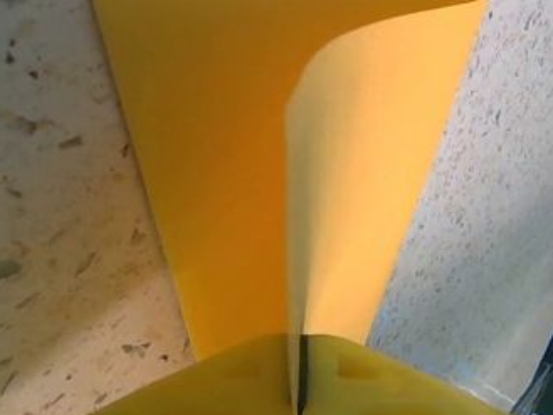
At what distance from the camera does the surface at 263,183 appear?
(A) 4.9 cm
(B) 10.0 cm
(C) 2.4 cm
B
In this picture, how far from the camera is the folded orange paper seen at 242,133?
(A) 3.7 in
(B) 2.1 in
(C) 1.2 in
A
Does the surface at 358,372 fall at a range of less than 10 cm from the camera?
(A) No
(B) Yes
B
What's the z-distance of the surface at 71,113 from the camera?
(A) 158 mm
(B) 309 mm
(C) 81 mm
C
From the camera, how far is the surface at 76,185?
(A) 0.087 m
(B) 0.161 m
A
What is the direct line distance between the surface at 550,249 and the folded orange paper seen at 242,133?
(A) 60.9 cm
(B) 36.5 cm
B
